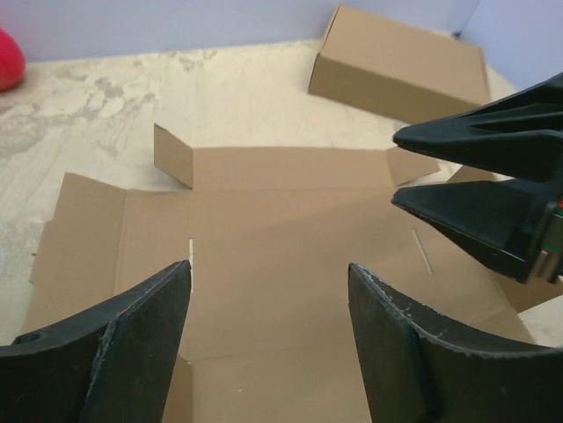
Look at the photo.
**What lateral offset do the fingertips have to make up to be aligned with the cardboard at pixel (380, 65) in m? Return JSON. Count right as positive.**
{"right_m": 0.146}

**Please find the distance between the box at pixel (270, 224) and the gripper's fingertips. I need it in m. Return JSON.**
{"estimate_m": 0.230}

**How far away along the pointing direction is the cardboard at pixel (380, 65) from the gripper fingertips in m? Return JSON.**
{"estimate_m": 0.407}

